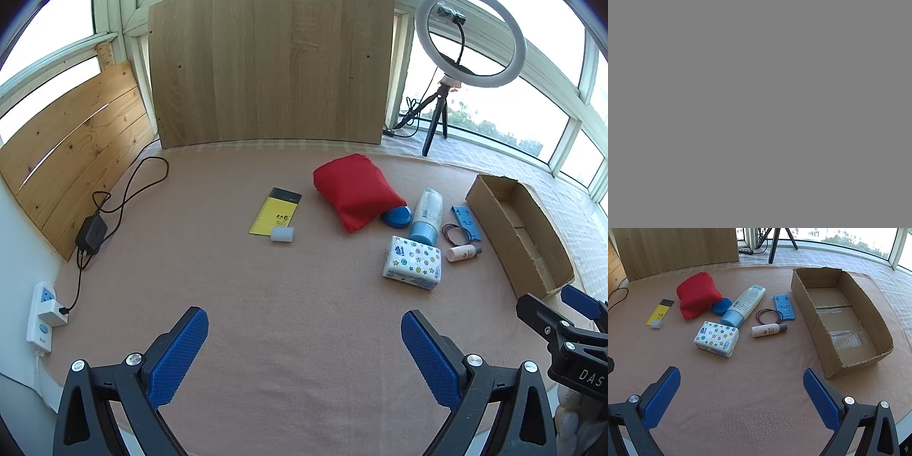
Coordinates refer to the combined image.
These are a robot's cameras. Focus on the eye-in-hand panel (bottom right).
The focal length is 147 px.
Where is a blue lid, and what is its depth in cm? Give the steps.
Pixel: (722, 306)
Edge pixels: (714, 314), (729, 298)
Apparent size = sqrt((729 - 714)^2 + (314 - 298)^2) = 22 px
True size ≈ 5.2 cm
Depth = focal length * true size / apparent size = 147 * 5.2 / 22 = 34.7 cm
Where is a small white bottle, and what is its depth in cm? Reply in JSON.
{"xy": [768, 330], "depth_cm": 28.0}
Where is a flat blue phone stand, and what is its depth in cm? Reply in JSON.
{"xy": [784, 306], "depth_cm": 32.7}
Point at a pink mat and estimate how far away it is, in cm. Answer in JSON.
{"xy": [740, 398], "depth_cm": 22.1}
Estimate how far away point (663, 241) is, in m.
0.434
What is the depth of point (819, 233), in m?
0.511
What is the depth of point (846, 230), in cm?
46.0
